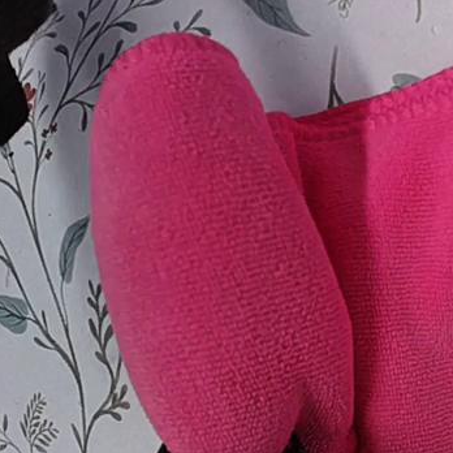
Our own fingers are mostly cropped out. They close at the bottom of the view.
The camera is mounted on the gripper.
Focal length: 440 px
The bright pink cloth towel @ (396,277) is positioned to the gripper's right.
Only counting the approach direction, the bright pink cloth towel is forward of the fingertip plane by 2.5 cm.
